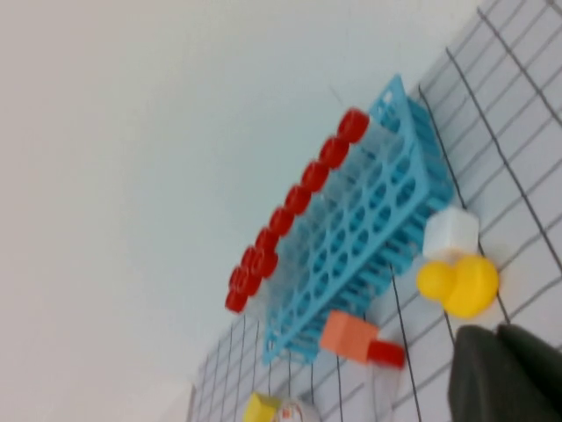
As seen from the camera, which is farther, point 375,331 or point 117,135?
point 117,135

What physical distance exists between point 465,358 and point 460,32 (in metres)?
0.527

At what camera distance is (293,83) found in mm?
610

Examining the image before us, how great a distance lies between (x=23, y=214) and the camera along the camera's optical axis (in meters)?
0.753

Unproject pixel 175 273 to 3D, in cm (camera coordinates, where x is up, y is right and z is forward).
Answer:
(-8.5, -15.0, 80.5)

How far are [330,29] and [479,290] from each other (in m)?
0.339

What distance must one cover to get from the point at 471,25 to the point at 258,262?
0.324 m

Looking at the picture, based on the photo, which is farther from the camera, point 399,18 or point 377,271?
point 399,18

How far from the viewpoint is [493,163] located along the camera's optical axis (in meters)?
0.419

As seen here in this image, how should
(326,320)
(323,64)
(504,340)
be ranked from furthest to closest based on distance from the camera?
(323,64), (326,320), (504,340)

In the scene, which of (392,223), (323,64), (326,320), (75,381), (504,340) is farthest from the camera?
(75,381)

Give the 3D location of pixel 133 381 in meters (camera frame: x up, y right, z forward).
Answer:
(-0.296, -0.254, 0.963)

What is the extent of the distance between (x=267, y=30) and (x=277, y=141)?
0.450ft

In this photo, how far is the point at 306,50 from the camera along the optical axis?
1.923ft

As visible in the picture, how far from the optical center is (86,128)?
66.4 cm

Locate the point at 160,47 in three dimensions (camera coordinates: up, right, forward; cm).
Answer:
(19.1, -12.7, 59.6)

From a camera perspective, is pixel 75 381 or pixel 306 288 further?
pixel 75 381

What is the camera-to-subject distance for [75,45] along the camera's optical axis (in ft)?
1.974

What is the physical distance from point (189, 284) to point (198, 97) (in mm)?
311

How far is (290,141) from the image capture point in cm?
65.8

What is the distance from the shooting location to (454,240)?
386 mm

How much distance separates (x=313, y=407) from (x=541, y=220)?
0.271 meters

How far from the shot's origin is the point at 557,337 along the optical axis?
30.5 cm
